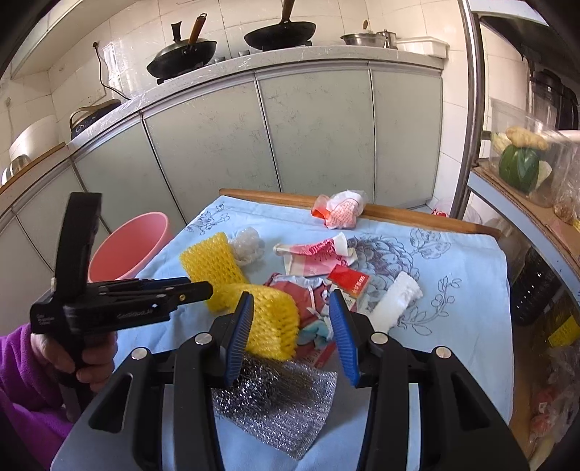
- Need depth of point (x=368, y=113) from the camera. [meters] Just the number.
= 0.691
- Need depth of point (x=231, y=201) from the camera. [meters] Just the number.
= 0.410
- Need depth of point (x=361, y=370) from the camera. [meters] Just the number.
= 0.062
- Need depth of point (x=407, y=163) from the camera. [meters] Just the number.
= 0.855
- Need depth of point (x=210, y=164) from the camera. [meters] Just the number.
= 0.712
